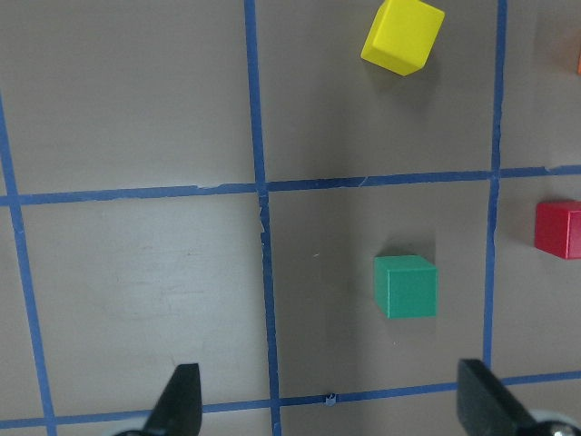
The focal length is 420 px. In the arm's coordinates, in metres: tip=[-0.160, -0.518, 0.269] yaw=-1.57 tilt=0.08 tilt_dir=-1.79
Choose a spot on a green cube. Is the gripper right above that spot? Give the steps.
Green cube: pixel (406, 279)
Where the gripper would land: (285, 240)
Offset right in the picture ≈ 0.111 m
Offset up in the picture ≈ -0.031 m
Picture right, in the arm's axes = (cos(yaw), sin(yaw)) = (cos(-1.57), sin(-1.57)) = (0.001, -1.000)
Picture up, in the arm's axes = (-sin(yaw), cos(yaw)) = (1.000, 0.001)
Move = offset right × picture right + offset up × picture up = 0.111 × (0.001, -1.000) + (-0.031) × (1.000, 0.001) = (-0.031, -0.111) m
Target = tip + move = (-0.160, -0.518) + (-0.031, -0.111) = (-0.191, -0.629) m
Length of the move = √((-0.031)² + (-0.111)²) = 0.115 m
Lined up (within 0.02 m)? 0.115 ≥ 0.02, so no
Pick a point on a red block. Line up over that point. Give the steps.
Red block: pixel (557, 229)
Where the gripper would land: (285, 240)
Offset right in the picture ≈ 0.269 m
Offset up in the picture ≈ 0.010 m
Picture right, in the arm's axes = (cos(yaw), sin(yaw)) = (cos(-1.57), sin(-1.57)) = (0.001, -1.000)
Picture up, in the arm's axes = (-sin(yaw), cos(yaw)) = (1.000, 0.001)
Move = offset right × picture right + offset up × picture up = 0.269 × (0.001, -1.000) + 0.010 × (1.000, 0.001) = (0.010, -0.269) m
Target = tip + move = (-0.160, -0.518) + (0.010, -0.269) = (-0.150, -0.787) m
Length of the move = √(0.010² + (-0.269)²) = 0.269 m
Lined up to begin with (within 0.02 m)? 0.269 ≥ 0.02, so no
